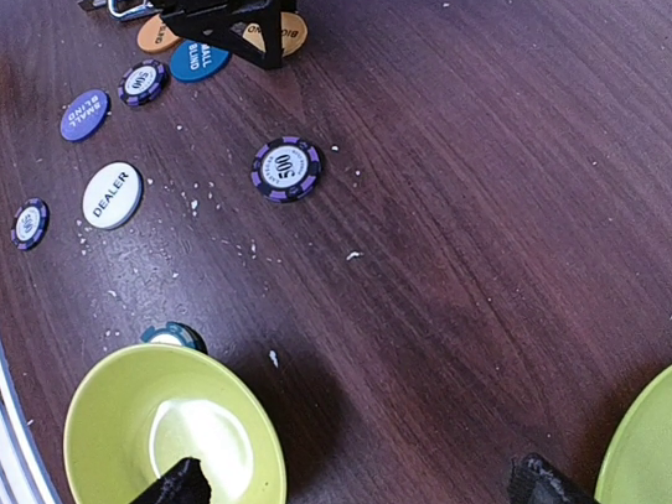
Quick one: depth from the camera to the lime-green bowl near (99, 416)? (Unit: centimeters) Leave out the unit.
17.5
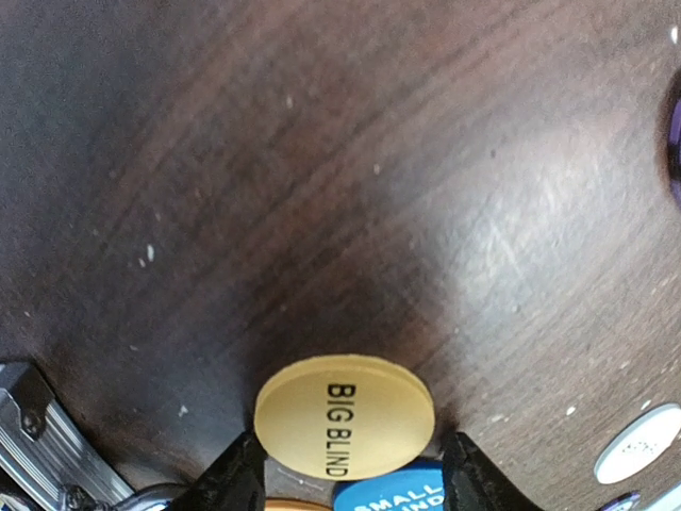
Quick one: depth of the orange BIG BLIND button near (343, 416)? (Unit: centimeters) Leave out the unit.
8.2
